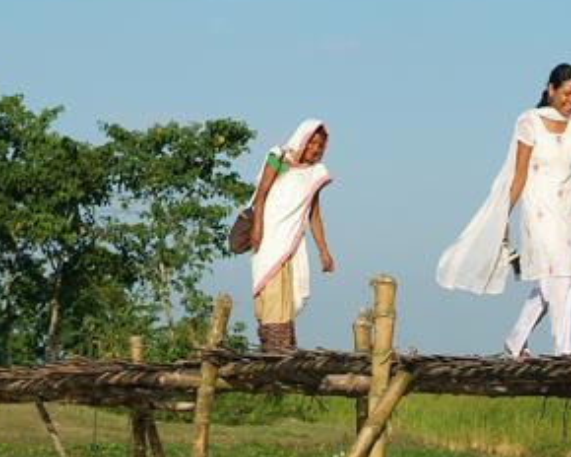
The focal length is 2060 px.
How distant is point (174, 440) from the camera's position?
3751 centimetres

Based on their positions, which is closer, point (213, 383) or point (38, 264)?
point (213, 383)

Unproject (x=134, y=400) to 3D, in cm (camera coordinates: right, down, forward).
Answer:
(-130, 149, 1782)

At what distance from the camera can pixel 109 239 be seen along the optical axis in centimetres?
4407

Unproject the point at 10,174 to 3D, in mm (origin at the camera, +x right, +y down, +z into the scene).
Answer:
(-5706, -1122, 42979)

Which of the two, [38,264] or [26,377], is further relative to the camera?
[38,264]

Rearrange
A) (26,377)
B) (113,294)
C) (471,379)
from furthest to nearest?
(113,294), (26,377), (471,379)

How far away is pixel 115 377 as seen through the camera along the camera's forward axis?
53.2ft

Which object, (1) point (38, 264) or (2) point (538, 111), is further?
(1) point (38, 264)

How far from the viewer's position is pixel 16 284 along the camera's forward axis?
44.6 meters

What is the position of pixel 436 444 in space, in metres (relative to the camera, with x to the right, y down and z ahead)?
(2.94, 4.21, 39.99)

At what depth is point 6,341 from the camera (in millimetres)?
45581

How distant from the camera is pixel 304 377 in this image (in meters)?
15.1

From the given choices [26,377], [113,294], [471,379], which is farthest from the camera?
[113,294]

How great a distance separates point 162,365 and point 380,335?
2310 millimetres

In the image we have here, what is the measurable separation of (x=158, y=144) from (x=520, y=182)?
1179 inches

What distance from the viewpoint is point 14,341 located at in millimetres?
45733

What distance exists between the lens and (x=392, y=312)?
46.1ft

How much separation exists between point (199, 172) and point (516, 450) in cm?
963

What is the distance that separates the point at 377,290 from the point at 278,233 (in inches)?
58.4

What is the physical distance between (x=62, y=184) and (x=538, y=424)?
36.6 feet

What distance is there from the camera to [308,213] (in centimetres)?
1528

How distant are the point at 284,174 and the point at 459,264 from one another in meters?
1.69
